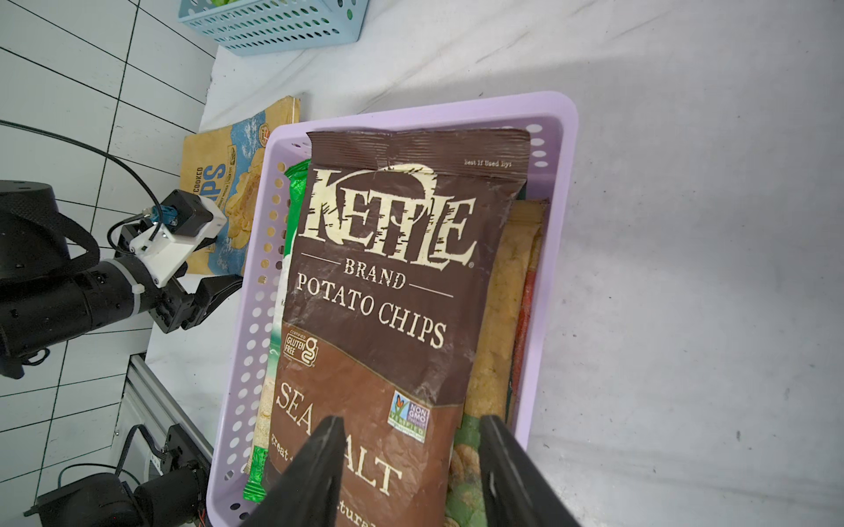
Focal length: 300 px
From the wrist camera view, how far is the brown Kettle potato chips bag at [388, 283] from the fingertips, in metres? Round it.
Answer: around 0.10 m
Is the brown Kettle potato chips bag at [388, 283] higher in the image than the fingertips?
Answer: yes
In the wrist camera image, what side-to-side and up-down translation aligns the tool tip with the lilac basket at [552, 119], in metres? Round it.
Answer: 0.08 m right / 0.08 m up
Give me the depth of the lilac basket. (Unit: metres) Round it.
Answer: around 0.16 m
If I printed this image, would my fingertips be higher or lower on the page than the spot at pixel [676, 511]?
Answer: higher
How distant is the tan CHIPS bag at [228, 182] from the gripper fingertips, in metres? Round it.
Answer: around 0.45 m
